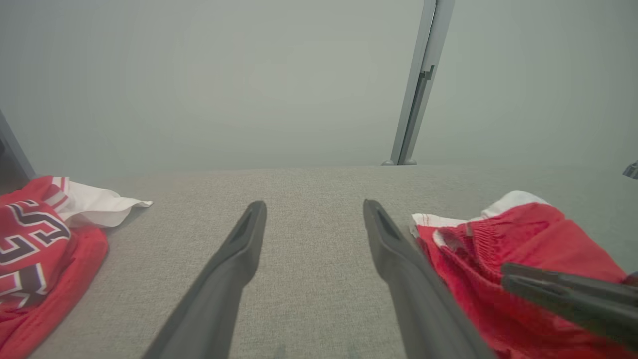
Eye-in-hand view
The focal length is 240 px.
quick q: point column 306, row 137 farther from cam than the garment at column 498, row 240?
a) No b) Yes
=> b
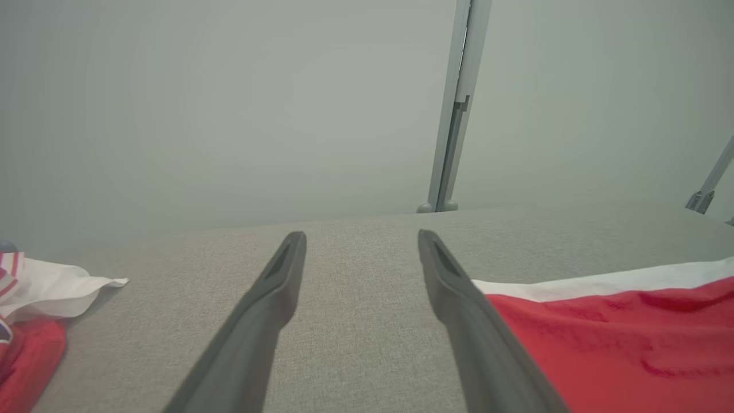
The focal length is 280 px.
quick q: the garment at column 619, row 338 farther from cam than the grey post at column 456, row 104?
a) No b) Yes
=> a
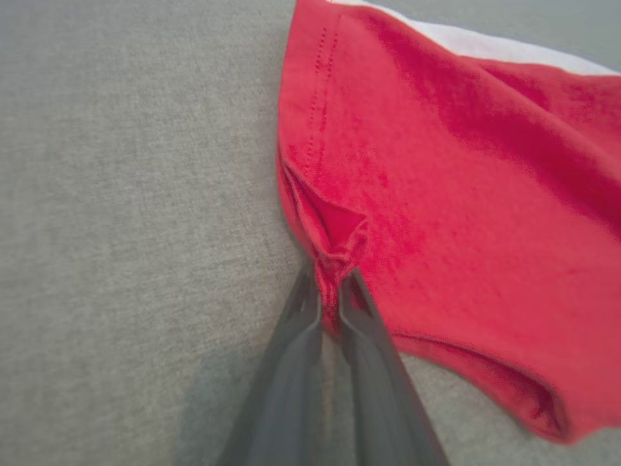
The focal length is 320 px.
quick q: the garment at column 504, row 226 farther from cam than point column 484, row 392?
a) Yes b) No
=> a
